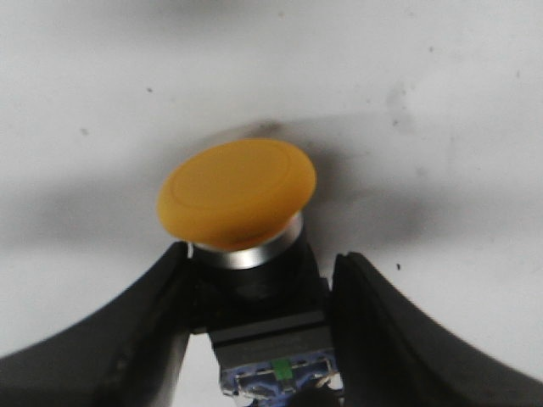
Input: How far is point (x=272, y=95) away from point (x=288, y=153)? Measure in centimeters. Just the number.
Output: 1.9
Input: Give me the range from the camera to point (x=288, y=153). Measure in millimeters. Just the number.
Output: 112
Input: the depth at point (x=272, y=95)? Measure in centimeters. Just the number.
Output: 11.8
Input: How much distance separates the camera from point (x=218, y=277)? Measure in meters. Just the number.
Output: 0.108
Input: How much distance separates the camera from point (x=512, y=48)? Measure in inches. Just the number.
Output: 4.7
